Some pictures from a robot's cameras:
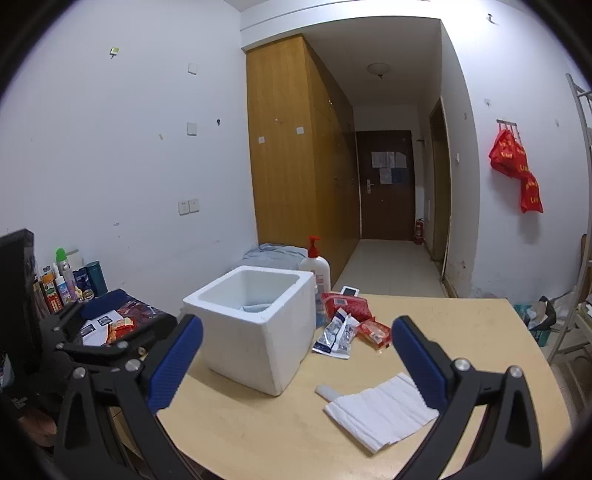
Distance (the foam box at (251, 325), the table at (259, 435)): 175mm.
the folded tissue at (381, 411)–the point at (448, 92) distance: 2417mm.
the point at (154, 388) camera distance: 58mm.
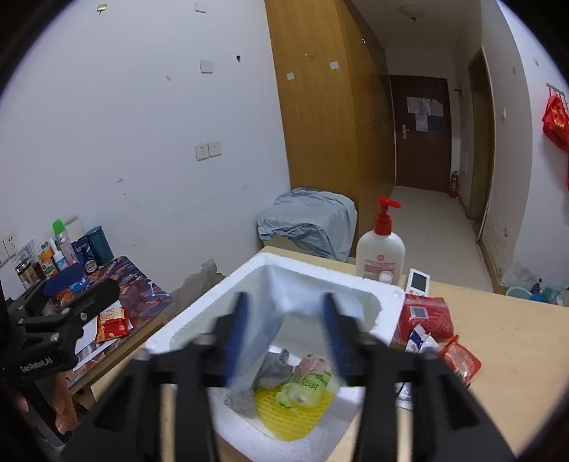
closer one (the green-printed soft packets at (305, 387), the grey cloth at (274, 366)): The green-printed soft packets.
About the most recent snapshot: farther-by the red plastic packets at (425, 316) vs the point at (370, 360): 187mm.
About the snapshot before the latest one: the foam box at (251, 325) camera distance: 282mm.
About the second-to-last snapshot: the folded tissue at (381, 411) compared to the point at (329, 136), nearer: The folded tissue at (381, 411).
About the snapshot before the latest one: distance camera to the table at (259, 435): 246mm.
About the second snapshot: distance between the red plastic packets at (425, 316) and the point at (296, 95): 1654mm.
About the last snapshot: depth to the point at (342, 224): 1451mm.
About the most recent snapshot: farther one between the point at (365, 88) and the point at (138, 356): The point at (365, 88).
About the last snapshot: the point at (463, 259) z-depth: 1473mm.
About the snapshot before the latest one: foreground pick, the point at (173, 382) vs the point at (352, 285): The point at (173, 382).
